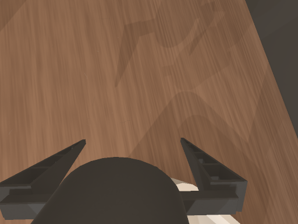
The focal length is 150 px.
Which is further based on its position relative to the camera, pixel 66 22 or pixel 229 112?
pixel 229 112

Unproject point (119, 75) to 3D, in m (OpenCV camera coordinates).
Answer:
(-0.044, -0.055, 0.222)

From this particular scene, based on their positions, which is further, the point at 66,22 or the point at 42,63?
the point at 66,22

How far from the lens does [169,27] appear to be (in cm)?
28.4

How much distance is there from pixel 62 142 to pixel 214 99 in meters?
0.258

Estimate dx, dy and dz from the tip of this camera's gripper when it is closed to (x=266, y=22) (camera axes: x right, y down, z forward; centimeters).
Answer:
(38.4, -30.8, 32.2)

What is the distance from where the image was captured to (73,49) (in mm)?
206

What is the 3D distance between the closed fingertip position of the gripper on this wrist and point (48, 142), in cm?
10.1

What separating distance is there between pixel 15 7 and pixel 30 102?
127 millimetres

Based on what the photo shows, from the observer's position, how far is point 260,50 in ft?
1.270

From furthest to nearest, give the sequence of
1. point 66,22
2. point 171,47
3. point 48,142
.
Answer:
point 171,47 > point 66,22 > point 48,142

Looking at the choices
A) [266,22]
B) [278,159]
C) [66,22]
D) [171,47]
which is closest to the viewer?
[66,22]

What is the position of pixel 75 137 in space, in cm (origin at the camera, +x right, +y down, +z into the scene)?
(-9.0, 3.1, 18.1)

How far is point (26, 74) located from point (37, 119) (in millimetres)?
57

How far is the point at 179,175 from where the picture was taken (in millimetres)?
221

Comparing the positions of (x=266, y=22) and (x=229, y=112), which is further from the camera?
(x=266, y=22)

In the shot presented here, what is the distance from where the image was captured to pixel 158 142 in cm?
22.0

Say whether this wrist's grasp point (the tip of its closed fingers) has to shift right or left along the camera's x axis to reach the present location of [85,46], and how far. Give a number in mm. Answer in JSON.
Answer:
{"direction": "left", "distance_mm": 75}

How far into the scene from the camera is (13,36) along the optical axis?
0.596 feet

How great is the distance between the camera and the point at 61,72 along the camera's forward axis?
0.192 m

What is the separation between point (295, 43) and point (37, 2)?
598mm

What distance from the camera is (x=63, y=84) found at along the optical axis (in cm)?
19.0

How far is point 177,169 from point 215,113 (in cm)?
12.7

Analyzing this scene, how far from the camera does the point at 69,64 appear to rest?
19.8 centimetres

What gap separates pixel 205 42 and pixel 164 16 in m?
0.100

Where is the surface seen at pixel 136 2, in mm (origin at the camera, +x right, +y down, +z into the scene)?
(-21, -196, 269)

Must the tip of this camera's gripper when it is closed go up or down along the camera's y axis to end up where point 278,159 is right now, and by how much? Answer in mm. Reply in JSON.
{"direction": "down", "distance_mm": 70}
